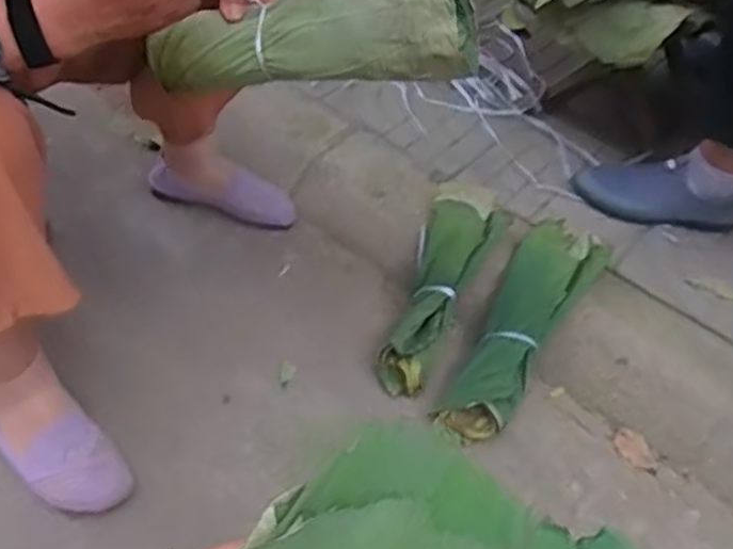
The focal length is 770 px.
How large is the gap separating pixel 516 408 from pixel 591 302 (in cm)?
20.3

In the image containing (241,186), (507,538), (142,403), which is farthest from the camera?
(241,186)

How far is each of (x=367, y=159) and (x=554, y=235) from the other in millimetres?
328

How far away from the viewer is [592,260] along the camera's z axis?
1130mm

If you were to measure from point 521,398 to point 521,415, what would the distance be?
0.95 inches

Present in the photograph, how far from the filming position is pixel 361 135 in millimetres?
1298

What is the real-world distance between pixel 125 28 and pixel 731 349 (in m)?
0.884

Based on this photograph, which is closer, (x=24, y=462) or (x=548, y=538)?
(x=548, y=538)

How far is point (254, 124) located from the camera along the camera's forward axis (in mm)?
1356

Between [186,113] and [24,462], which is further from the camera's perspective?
[186,113]

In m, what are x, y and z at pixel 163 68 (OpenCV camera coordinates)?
(-0.208, -0.211, 0.779)

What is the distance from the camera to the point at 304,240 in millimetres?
1242

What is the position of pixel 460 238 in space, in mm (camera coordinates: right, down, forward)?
(136, -53, 1120)

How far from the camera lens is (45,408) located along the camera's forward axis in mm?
893

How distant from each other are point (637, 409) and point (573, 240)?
25.8cm

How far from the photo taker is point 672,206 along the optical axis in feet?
3.952

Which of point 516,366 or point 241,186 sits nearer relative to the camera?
point 516,366

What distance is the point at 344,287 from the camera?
3.913ft

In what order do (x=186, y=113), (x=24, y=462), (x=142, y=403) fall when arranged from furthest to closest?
(x=186, y=113), (x=142, y=403), (x=24, y=462)

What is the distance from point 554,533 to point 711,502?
0.639 m

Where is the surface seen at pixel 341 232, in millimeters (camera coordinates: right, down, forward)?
(-40, -67, 1234)

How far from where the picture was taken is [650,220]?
122.4 centimetres

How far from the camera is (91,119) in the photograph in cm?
138.6
